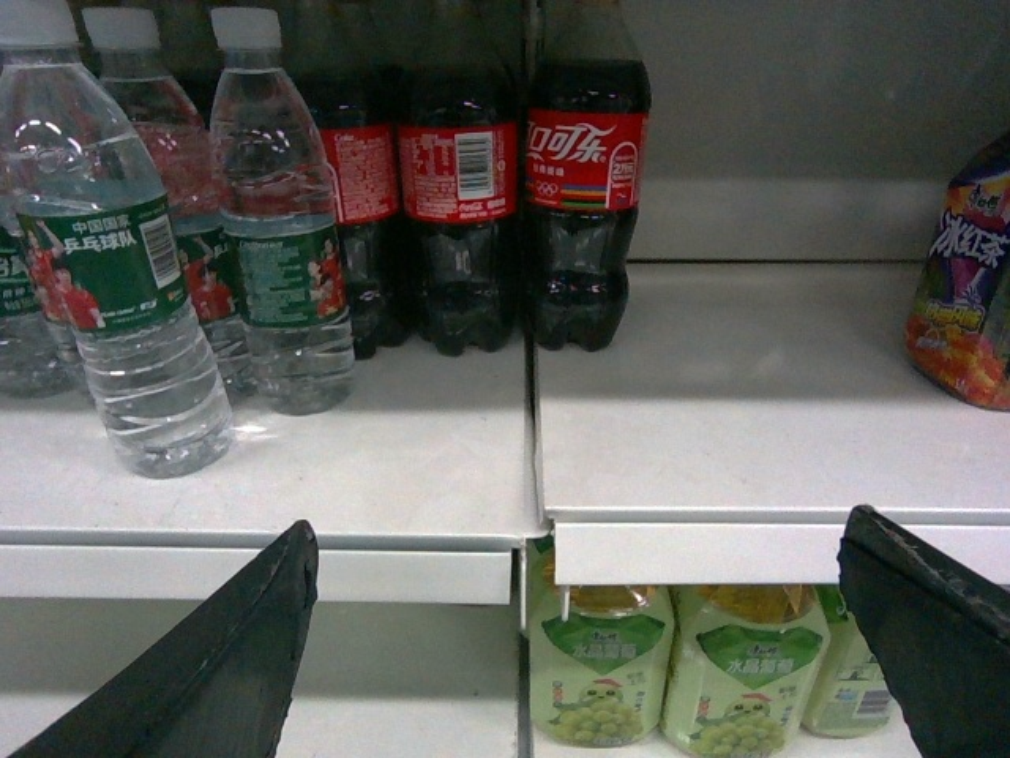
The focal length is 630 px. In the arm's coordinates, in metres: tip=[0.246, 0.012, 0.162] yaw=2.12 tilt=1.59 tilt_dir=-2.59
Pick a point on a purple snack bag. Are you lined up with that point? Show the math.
Purple snack bag: at (963, 283)
Going straight down, the gripper lands: below the image
Offset right in the image: about 0.261 m
Offset up in the image: about 0.292 m
Image right, in the arm's axes = (cos(yaw), sin(yaw)) = (cos(2.12), sin(2.12)) = (-0.522, 0.853)
Image up, in the arm's axes = (-sin(yaw), cos(yaw)) = (-0.853, -0.522)
Move = offset right * image right + offset up * image up = 0.261 * (-0.522, 0.853) + 0.292 * (-0.853, -0.522) = (-0.385, 0.070) m
Target = tip + move = (0.246, 0.012) + (-0.385, 0.070) = (-0.139, 0.082) m
Distance to move = sqrt((-0.385)^2 + 0.070^2) = 0.391 m
Lined up (within 0.02 m)? 0.391 >= 0.02, so no
